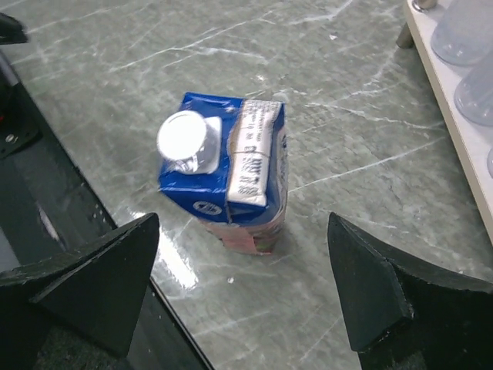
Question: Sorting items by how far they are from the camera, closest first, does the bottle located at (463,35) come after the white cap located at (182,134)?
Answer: yes

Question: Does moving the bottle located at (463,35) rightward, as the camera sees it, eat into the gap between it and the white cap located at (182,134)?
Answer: no

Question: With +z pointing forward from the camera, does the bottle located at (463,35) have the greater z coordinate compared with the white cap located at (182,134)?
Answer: yes

